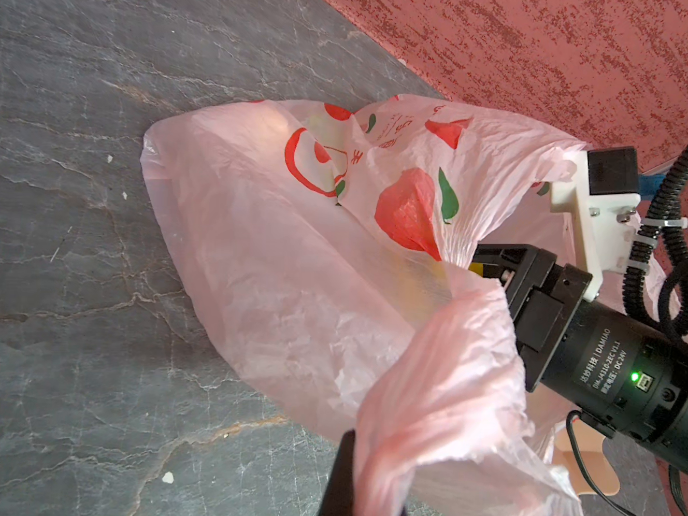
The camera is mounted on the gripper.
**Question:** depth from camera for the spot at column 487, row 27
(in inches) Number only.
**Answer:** 20.9

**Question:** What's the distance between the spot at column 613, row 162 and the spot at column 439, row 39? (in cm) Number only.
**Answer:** 45.8

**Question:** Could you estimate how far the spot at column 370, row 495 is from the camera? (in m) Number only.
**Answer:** 0.071

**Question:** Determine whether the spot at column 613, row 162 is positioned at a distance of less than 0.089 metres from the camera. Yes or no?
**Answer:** no

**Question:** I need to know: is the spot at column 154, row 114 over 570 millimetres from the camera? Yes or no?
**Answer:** no

